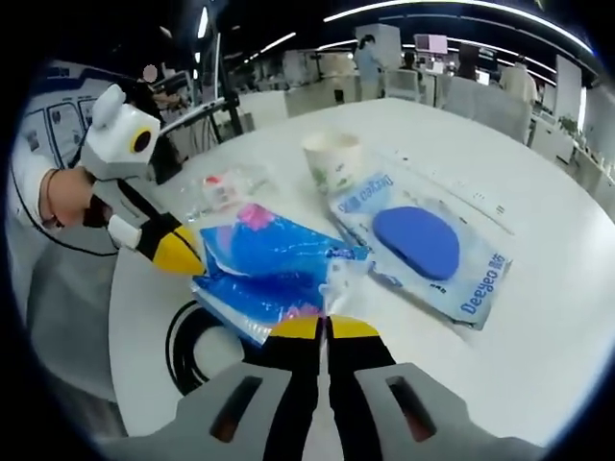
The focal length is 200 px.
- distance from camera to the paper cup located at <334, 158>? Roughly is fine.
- about 23 cm
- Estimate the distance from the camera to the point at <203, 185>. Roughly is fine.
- about 27 cm
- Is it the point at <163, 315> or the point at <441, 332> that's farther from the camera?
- the point at <163, 315>
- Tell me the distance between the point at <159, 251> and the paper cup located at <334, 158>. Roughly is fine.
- about 20 cm
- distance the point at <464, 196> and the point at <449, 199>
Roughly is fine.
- about 3 cm
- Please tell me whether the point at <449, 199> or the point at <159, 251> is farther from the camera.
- the point at <449, 199>
